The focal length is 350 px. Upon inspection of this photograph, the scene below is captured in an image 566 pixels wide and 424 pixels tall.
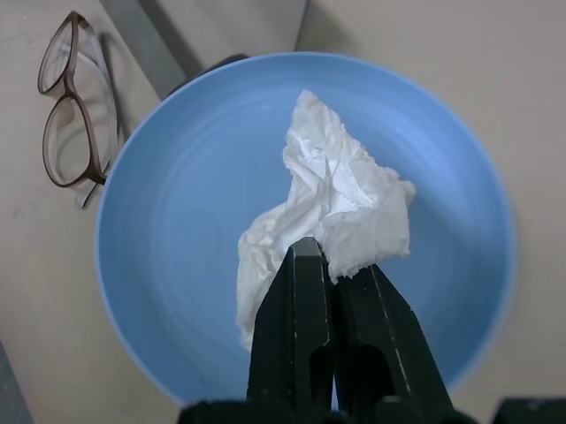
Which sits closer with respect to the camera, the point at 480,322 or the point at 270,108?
the point at 480,322

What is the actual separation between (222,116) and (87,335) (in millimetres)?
136

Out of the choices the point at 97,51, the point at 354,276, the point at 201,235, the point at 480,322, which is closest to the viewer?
the point at 354,276

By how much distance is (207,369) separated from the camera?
15.5 cm

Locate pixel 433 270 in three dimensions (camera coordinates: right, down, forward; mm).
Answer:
(77, 28, 171)

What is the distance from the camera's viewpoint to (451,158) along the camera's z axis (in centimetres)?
18.3

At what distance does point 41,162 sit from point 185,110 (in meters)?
0.105

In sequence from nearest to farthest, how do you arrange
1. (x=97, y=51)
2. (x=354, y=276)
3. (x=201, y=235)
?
(x=354, y=276), (x=201, y=235), (x=97, y=51)

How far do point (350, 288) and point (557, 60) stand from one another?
0.260 meters

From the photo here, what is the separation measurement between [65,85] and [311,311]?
233 millimetres

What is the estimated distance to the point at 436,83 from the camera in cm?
22.3

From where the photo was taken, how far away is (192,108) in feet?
0.599

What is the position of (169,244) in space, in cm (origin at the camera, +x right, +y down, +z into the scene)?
(-5.6, 1.6, 17.8)

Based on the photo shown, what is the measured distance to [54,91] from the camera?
223 millimetres

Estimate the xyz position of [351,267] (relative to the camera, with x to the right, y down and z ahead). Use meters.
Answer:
(0.016, 0.012, 0.077)

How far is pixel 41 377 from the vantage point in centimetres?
17.0

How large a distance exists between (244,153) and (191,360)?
110 mm

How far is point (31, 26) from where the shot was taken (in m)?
0.245

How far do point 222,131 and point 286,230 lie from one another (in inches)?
3.88

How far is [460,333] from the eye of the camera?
5.85 inches

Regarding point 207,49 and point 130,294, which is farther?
point 207,49

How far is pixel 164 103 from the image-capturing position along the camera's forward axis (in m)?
0.173

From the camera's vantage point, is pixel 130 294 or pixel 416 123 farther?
pixel 416 123
